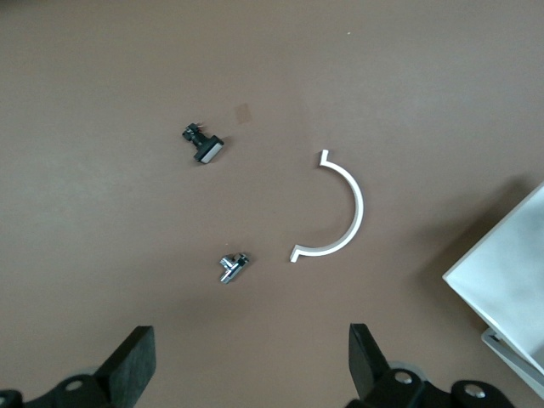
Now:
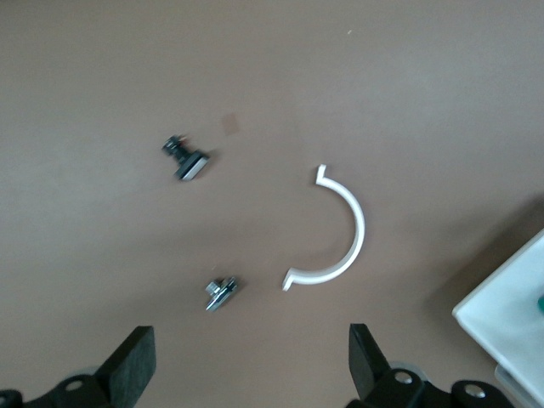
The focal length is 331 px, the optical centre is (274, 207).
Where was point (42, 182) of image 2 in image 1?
[70, 166]
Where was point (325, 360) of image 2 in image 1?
[328, 329]
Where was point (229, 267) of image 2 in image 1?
[241, 243]
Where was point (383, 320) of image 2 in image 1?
[381, 290]
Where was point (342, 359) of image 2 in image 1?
[344, 327]
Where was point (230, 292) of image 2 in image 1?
[242, 267]
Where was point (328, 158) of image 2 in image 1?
[330, 144]
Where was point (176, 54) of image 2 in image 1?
[195, 51]
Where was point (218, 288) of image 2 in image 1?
[230, 263]
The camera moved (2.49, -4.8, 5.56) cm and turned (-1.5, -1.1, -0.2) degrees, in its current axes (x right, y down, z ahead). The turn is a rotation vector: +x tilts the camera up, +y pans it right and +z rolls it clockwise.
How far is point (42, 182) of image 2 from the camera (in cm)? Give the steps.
Same point in image 1: (70, 166)
Lens distortion: small
Without the rotation = (70, 166) rotated by (1.5, 1.1, 0.2) degrees = (78, 157)
Disparity in x = 78 - 42 = 36 px
Pixels from centre = 78 - 274 = -196 px
Depth = (focal length × move right - pixels from centre × move ahead) / disparity = (331 × 2.49 - (-196) × 5.56) / 36 = (824.19 - (-1089.76)) / 36 = 1913.95 / 36 = 53.2 cm
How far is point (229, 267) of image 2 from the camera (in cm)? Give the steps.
Same point in image 1: (241, 243)
Lens distortion: small
Without the rotation = (241, 243) rotated by (1.5, 1.1, 0.2) degrees = (247, 234)
Disparity in y = 234 - 267 = -33 px
Pixels from centre = 234 - 207 = 27 px
Depth = (focal length × move down - pixels from centre × move ahead) / disparity = (331 × (-4.8) - 27 × 5.56) / (-33) = (-1588.8 - 150.12) / (-33) = -1738.92 / (-33) = 52.7 cm
